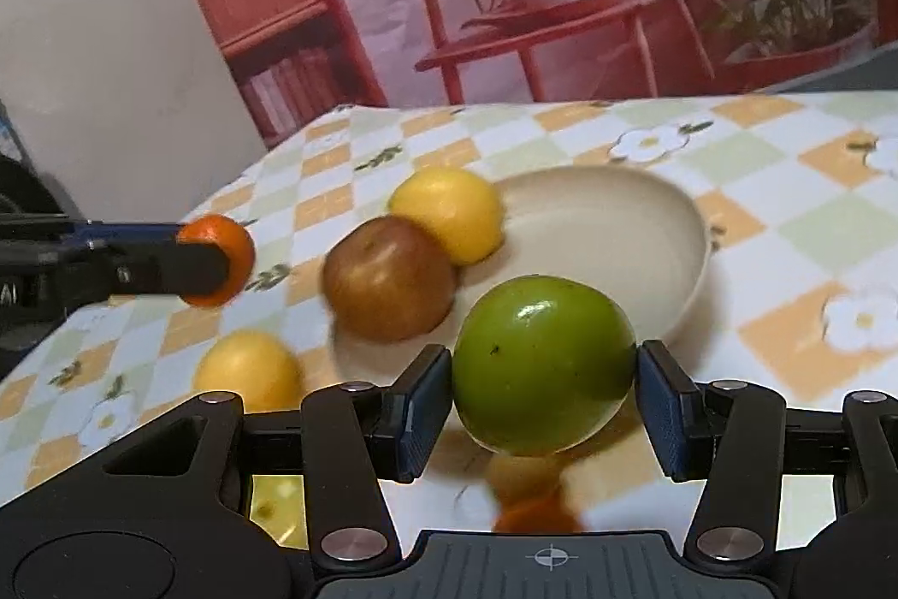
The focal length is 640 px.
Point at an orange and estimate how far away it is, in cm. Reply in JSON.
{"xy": [223, 232], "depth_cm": 21.0}
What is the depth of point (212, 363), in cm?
27.0
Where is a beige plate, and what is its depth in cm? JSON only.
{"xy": [613, 228], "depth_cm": 35.1}
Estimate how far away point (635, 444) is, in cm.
23.3
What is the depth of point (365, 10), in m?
0.904
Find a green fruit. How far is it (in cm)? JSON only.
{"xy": [546, 348], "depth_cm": 13.2}
